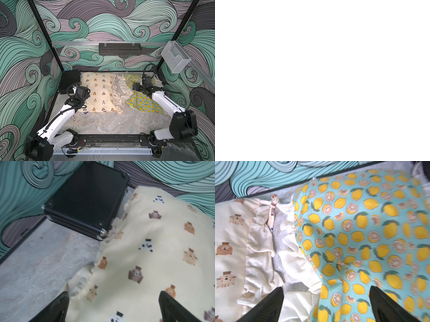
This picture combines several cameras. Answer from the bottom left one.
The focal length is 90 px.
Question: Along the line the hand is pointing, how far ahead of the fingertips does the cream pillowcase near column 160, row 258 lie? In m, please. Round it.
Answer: That'd be 0.09m.

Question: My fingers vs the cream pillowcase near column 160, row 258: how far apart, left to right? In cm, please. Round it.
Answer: Close to 9cm to the right.

